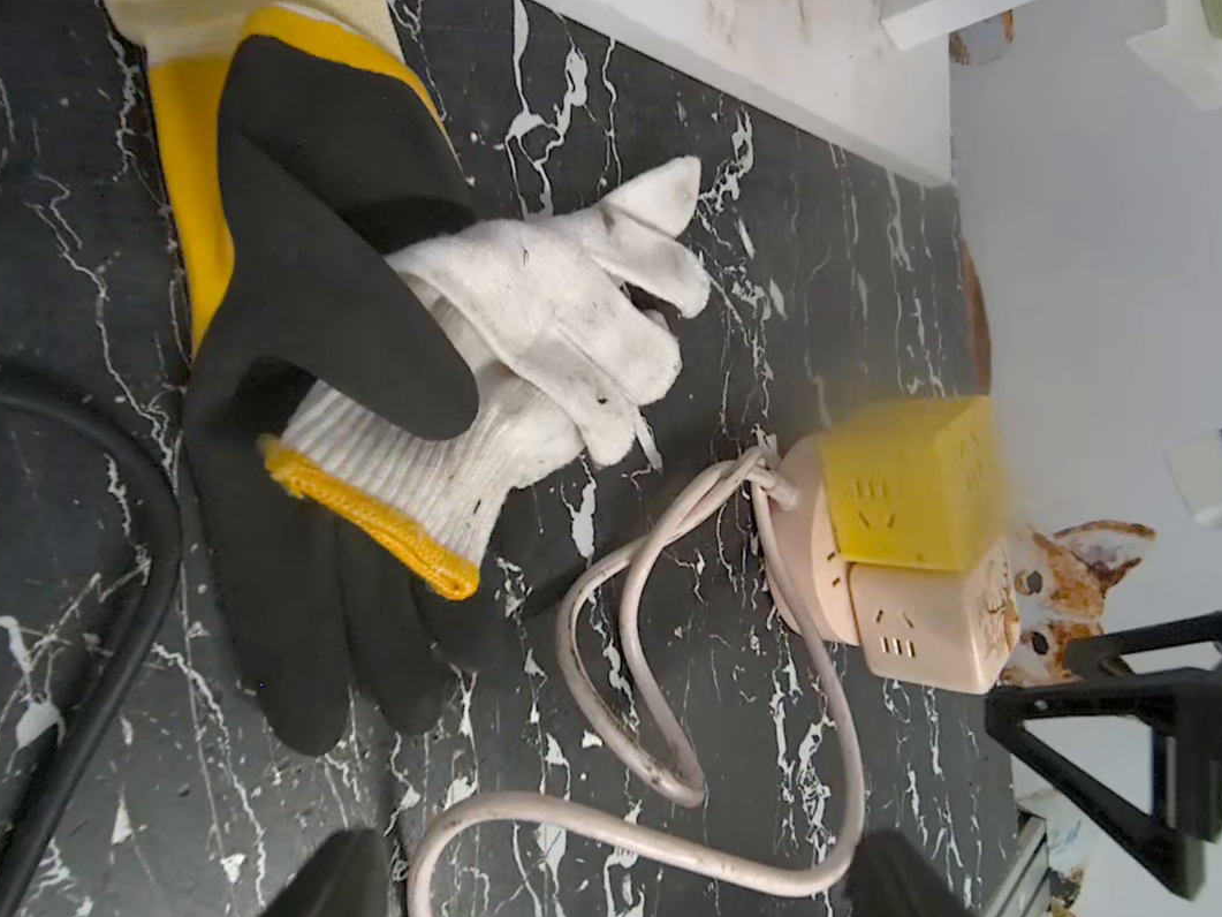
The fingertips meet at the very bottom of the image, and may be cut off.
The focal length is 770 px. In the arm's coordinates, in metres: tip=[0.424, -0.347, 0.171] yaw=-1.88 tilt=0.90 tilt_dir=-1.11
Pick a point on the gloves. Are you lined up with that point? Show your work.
Gloves: pixel (501, 331)
Spot straight below the gripper: (235, 682)
Offset right in the picture ≈ 0.065 m
Offset up in the picture ≈ 0.096 m
Picture right, in the arm's axes = (cos(yaw), sin(yaw)) = (cos(-1.88), sin(-1.88)) = (-0.304, -0.953)
Picture up, in the arm's axes = (-sin(yaw), cos(yaw)) = (0.953, -0.304)
Move = offset right × picture right + offset up × picture up = 0.065 × (-0.304, -0.953) + 0.096 × (0.953, -0.304) = (0.072, -0.091) m
Target = tip + move = (0.424, -0.347) + (0.072, -0.091) = (0.496, -0.438) m
Length of the move = √(0.072² + (-0.091)²) = 0.116 m
Lined up (within 0.02 m)? 0.116 ≥ 0.02, so no
